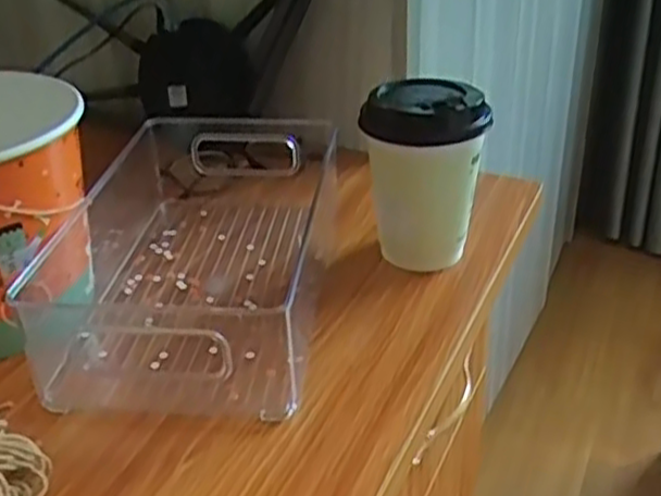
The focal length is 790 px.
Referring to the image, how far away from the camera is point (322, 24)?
692 mm

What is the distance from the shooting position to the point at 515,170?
1.664 metres

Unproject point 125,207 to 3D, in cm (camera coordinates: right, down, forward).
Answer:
(-15.8, -3.1, 61.6)

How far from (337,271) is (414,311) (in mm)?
63

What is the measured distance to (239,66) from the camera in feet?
2.360

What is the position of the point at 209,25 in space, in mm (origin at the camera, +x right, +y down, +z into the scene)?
(-110, -202, 724)

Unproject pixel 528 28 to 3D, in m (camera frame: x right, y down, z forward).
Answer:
(0.302, -0.334, 1.197)

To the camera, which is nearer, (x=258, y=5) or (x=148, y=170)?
(x=148, y=170)

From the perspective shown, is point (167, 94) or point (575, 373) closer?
point (167, 94)

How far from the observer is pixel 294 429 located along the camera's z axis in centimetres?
42.8

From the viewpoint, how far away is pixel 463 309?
22.45 inches

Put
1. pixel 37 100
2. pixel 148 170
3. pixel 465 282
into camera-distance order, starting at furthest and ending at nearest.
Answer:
1. pixel 148 170
2. pixel 465 282
3. pixel 37 100

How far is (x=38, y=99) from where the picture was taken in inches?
20.13

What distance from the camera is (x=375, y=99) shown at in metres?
0.536

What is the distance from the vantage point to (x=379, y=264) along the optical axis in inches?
22.91

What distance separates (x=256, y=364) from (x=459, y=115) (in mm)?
208

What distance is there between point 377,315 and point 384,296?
0.060 ft

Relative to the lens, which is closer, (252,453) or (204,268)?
(252,453)

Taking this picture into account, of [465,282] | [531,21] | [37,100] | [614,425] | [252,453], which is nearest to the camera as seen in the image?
[252,453]

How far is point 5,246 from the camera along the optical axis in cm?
45.9

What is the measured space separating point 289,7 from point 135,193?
0.212 metres

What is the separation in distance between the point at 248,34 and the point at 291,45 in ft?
0.138

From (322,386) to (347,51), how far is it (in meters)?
0.354
